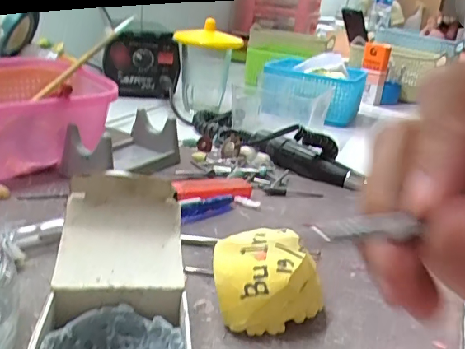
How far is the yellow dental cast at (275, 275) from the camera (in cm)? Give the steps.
Opposite edges: (214, 282), (320, 282)
Actual size ≈ 5.4 cm
Size in pixels = 320 − 214 = 106 px
Focal length ≈ 470 px
Depth = focal length × actual size / size in pixels = 470 × 5.4 / 106 = 23.9 cm
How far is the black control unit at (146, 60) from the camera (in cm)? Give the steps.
Opposite edges: (102, 64), (180, 65)
Actual size ≈ 10.7 cm
Size in pixels = √((180 − 102)² + (65 − 64)²) = 78 px
Depth = focal length × actual size / size in pixels = 470 × 10.7 / 78 = 64.5 cm
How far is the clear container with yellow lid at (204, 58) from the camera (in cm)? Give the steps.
Opposite edges: (209, 16), (209, 111)
Actual size ≈ 12.8 cm
Size in pixels = 111 − 16 = 95 px
Depth = focal length × actual size / size in pixels = 470 × 12.8 / 95 = 63.3 cm
